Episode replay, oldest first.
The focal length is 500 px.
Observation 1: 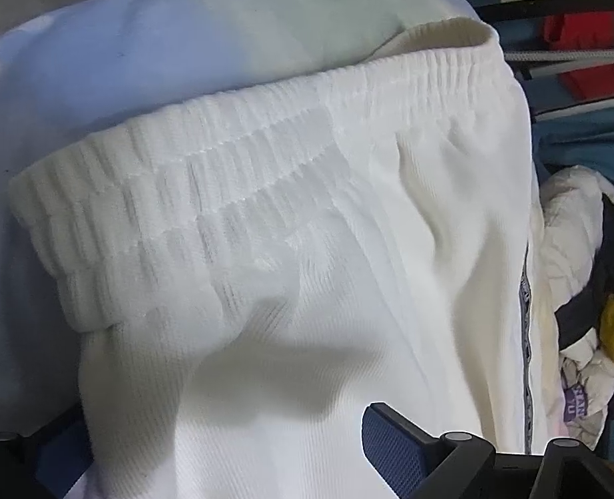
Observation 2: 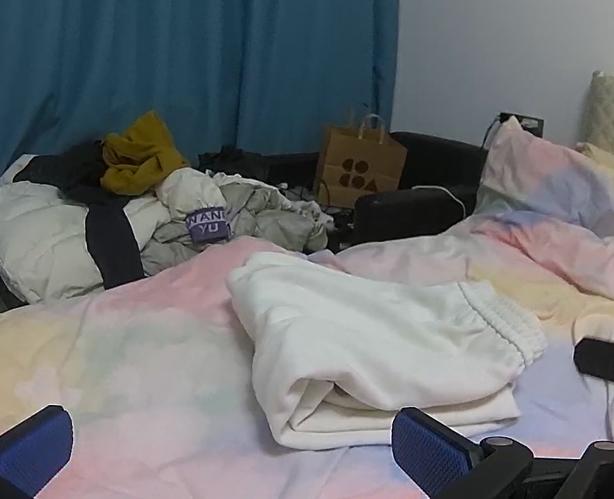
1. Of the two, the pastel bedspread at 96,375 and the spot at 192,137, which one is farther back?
spot at 192,137
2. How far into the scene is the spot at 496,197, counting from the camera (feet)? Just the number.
4.0
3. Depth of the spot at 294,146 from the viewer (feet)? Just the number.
6.8
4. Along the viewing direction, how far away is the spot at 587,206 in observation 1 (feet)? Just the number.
4.0
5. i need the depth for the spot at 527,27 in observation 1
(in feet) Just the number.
4.4
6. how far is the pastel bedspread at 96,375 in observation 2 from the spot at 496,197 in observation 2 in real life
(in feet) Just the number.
3.4
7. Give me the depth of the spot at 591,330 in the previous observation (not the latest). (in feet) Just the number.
3.8
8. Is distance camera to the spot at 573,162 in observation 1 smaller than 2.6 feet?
no
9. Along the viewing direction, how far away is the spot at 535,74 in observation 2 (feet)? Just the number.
5.5
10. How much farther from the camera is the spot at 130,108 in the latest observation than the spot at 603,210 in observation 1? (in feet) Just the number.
1.0
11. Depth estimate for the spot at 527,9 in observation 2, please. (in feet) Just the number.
5.3
